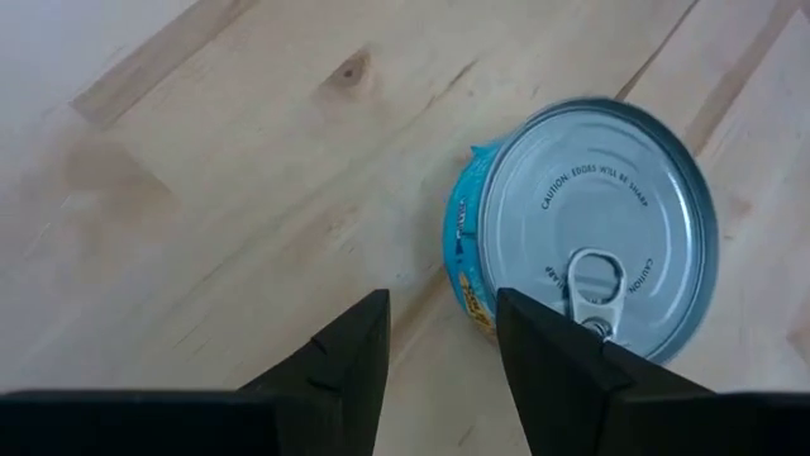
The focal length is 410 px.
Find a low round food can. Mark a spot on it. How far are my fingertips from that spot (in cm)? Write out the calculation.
Where the fingertips would meet: pixel (446, 303), depth ≈ 11.0 cm
Low round food can: pixel (589, 183), depth ≈ 12.4 cm
Ahead = object depth − fingertip depth = 12.4 − 11.0 = 1.4 cm
Right of the fingertips ≈ 4.5 cm
Down from the fingertips ≈ -3.4 cm
Straight-line distance = √(ahead² + right² + down²) = √(1.4² + 4.5² + (-3.4)²) = 5.8 cm
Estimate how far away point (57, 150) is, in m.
0.113
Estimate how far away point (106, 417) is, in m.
0.035
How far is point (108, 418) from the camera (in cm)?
3.5
